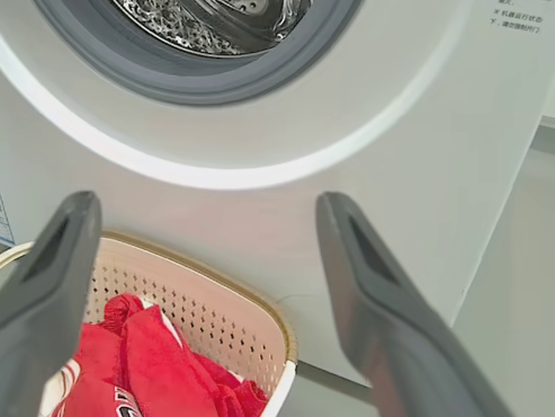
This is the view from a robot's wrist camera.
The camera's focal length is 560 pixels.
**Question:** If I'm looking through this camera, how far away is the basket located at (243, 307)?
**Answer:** That's 52 cm.

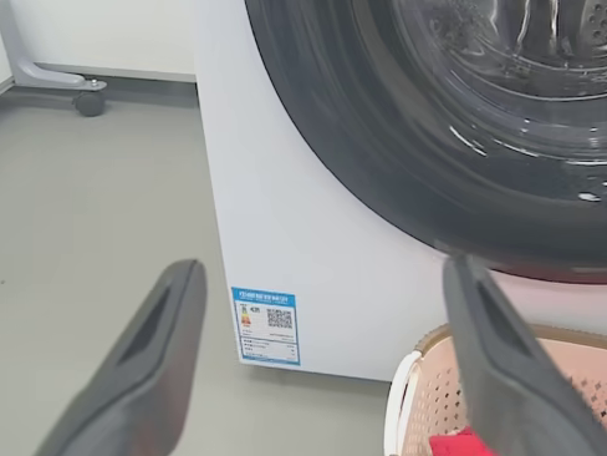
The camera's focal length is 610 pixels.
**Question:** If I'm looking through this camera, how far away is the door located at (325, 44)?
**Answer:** That's 41 cm.

